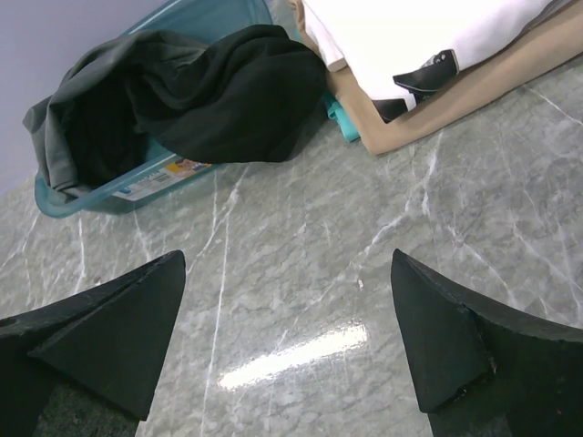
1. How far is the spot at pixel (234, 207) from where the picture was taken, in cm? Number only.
41.7
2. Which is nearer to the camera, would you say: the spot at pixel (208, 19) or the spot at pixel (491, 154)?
spot at pixel (491, 154)
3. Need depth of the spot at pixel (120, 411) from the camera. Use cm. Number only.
9.7
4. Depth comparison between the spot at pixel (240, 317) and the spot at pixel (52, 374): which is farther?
spot at pixel (240, 317)
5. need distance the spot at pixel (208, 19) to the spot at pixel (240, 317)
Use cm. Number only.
38.9
